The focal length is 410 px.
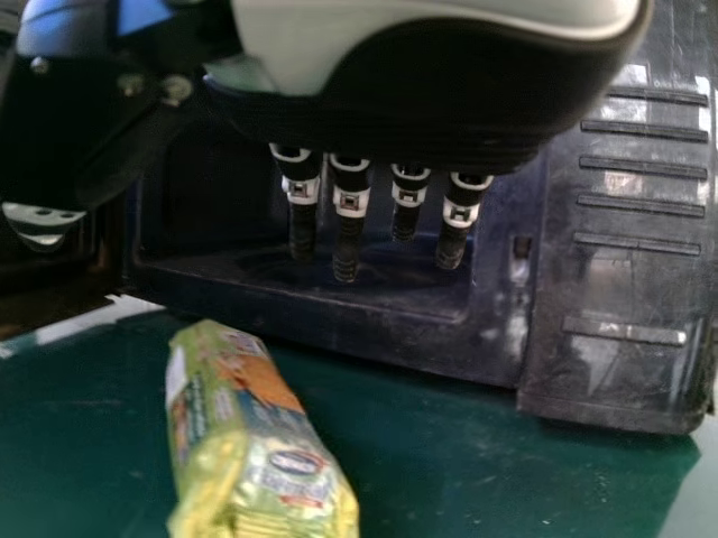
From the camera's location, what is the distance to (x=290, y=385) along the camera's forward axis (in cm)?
24.9

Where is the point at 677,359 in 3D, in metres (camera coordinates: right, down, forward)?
(0.142, 0.055, 0.155)

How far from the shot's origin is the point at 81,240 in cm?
28.1

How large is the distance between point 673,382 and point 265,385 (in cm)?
18.4

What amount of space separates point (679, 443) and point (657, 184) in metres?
0.138

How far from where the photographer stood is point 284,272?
353 millimetres

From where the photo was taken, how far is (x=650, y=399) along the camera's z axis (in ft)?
0.527

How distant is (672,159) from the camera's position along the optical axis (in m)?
0.152

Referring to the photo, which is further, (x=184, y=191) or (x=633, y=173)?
(x=184, y=191)

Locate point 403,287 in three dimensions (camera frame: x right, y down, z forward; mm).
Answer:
(22, 35, 315)

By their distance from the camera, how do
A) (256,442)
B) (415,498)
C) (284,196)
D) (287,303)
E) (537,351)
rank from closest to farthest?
(256,442) < (415,498) < (537,351) < (287,303) < (284,196)

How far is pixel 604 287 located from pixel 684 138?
79mm

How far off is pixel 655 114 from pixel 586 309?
0.316 feet

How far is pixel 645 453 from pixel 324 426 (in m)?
0.168

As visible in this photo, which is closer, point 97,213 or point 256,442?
point 256,442

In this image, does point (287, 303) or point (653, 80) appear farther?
point (287, 303)

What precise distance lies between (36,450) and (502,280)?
0.836 feet

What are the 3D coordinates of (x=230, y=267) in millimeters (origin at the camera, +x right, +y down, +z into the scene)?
(-130, 23, 359)

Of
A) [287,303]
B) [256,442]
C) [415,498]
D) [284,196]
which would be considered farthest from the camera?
[284,196]

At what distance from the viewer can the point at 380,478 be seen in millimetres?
158

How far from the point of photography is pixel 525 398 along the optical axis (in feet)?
0.619

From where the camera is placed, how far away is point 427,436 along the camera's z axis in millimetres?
192

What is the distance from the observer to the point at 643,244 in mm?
162
